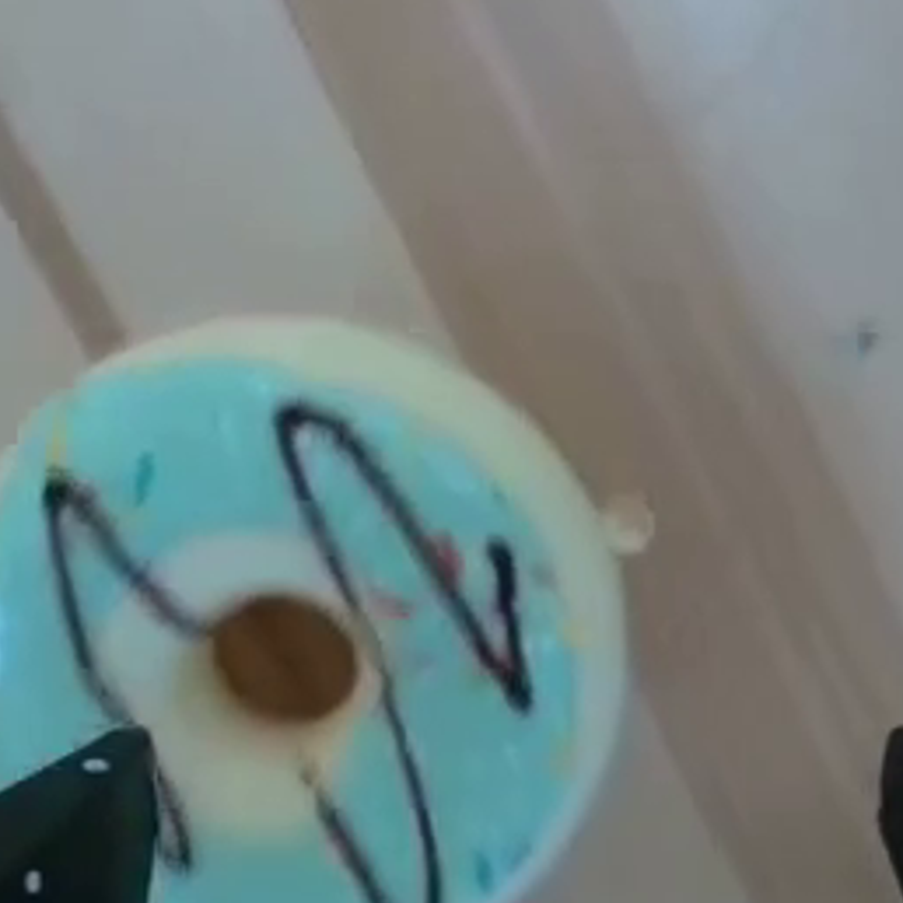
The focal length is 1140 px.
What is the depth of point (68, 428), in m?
0.122
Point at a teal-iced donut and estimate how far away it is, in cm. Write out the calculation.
Pixel: (288, 656)
Edges: (30, 428), (551, 858)
Size in the image = sqrt((551 - 30)^2 + (858 - 428)^2) = 676 px
Real size: about 7.5 cm
Depth = focal length * real size / size in the image = 1140 * 7.5 / 676 = 12.6 cm
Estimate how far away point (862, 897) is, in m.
0.161
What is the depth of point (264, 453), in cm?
12.1
